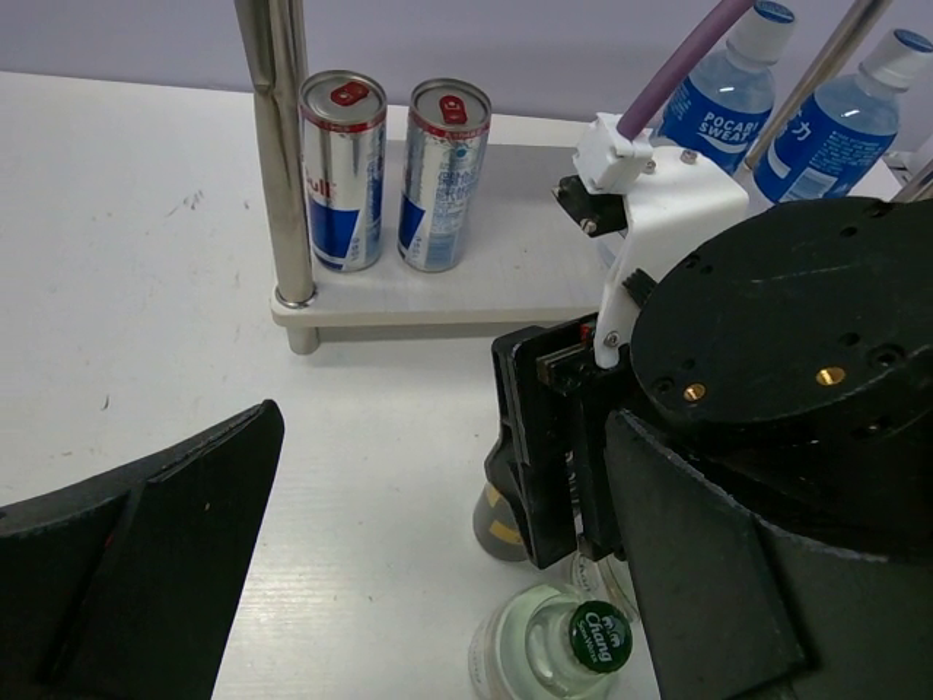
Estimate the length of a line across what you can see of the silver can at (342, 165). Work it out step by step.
Actual size ≈ 13.7 cm
Edges: (342, 70), (342, 270)
Size in the image = 270 - 70 = 200 px
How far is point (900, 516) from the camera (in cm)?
10.4
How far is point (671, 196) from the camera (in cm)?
18.6
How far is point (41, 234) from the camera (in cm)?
48.8
